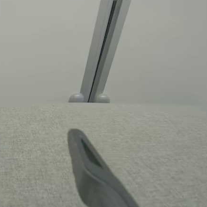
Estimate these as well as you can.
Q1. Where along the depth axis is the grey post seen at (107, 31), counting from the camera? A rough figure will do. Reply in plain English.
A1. I'd estimate 569 mm.

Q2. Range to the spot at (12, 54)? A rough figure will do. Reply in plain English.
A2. Roughly 490 mm from the viewpoint.

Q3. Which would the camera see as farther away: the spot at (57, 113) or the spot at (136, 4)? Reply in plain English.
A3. The spot at (136, 4) lies farther out.

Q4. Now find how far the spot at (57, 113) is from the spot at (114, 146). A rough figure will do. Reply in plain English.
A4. Somewhere around 76 mm.

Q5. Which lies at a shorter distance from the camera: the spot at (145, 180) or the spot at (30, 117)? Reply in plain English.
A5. Closer: the spot at (145, 180)

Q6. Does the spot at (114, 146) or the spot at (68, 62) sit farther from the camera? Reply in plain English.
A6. It's the spot at (68, 62).

